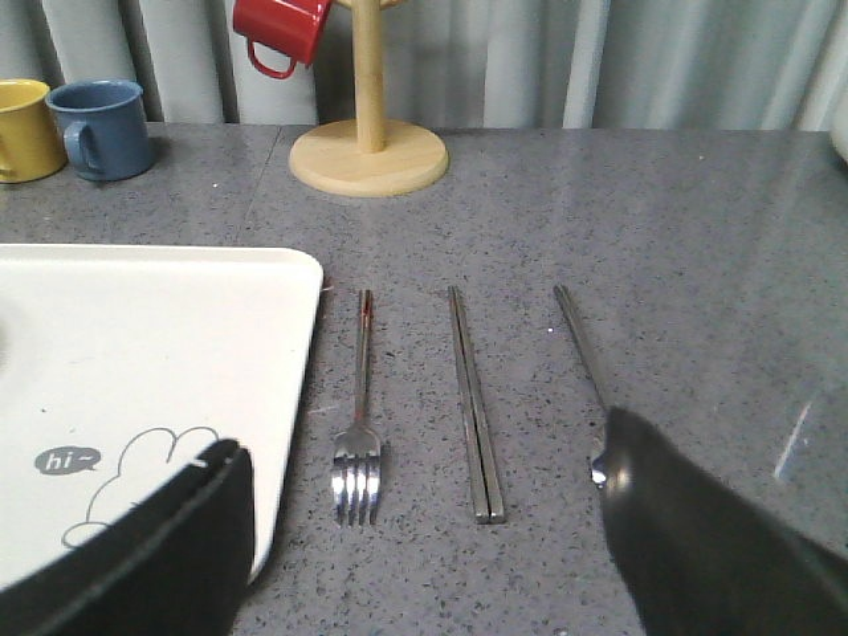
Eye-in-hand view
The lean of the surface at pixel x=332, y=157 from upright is 89°.
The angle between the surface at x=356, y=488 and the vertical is 80°.
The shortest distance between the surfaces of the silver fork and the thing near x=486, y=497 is 45 mm.
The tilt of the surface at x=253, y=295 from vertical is 90°.
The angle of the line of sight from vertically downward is 51°.
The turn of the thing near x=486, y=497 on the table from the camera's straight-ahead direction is 5°.
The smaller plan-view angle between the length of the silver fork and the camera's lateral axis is 87°.
